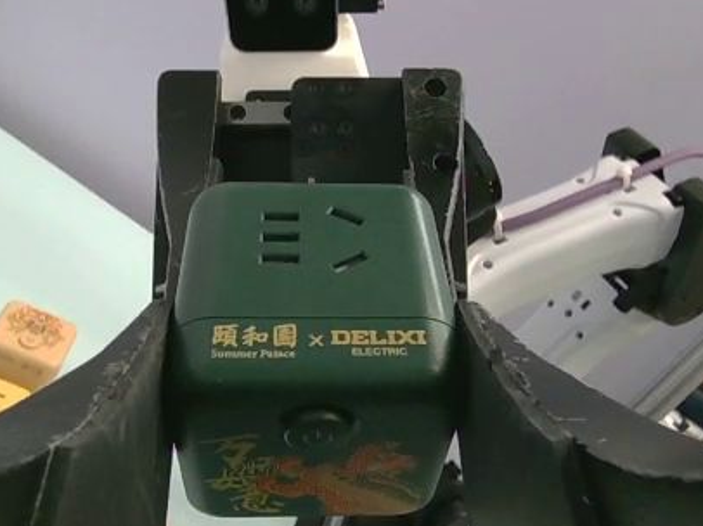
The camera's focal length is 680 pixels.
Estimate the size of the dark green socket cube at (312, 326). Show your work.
True span ≈ 7.1 cm
Endpoints: (312, 184), (312, 514)
Span in the image = 514 − 184 = 330 px
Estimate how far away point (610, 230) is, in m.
0.45
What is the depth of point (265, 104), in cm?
25.1
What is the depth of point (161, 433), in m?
0.11
